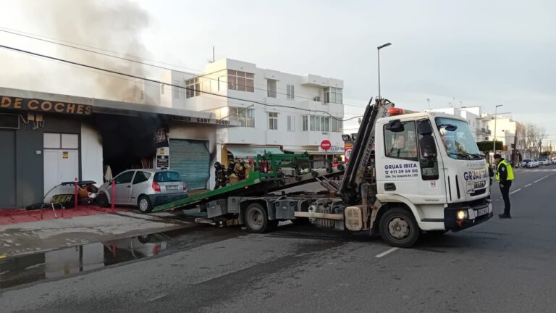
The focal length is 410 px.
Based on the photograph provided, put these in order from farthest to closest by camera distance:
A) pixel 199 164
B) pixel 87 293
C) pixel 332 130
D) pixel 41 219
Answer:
1. pixel 332 130
2. pixel 199 164
3. pixel 41 219
4. pixel 87 293

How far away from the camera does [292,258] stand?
6.81m

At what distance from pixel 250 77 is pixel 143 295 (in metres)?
34.3

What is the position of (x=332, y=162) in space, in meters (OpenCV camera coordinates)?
(1.25, 0.14, 9.30)

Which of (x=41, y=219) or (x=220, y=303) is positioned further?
(x=41, y=219)

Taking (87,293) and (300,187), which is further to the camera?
(300,187)

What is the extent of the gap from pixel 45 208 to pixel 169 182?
429cm

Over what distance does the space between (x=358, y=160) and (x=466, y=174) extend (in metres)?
1.97

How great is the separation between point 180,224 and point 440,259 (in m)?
7.32

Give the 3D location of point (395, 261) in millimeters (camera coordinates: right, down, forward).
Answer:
(1797, 1609, 6215)

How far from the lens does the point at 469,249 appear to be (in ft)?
22.9

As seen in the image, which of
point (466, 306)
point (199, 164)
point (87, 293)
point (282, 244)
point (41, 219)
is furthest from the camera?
point (199, 164)

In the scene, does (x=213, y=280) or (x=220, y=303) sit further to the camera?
(x=213, y=280)

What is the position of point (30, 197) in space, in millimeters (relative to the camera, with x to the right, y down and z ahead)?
(-8497, 1402, 13945)

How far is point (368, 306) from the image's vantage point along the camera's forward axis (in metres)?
4.38

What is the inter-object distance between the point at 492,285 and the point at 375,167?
3067 mm

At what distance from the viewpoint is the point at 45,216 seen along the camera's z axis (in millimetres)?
12297

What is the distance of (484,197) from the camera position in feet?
24.0

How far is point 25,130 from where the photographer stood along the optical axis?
1394 centimetres

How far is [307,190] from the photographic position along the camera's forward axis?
34.3 ft

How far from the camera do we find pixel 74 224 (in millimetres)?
11211

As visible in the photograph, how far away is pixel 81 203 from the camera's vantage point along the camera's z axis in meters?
14.6

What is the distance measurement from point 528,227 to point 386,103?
15.0 ft
